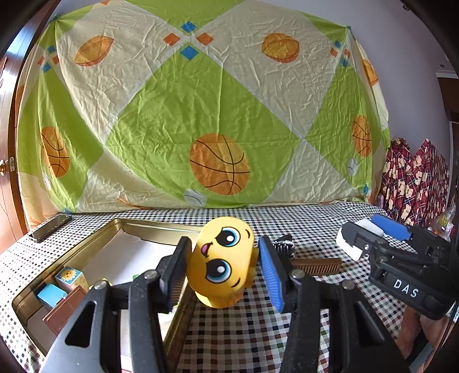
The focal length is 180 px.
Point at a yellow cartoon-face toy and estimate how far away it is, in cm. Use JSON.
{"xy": [220, 267], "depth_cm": 10.0}
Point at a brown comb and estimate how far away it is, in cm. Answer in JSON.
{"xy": [318, 266], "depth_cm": 22.1}
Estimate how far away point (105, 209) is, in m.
0.426
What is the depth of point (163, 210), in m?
0.476
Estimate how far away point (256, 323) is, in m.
0.158
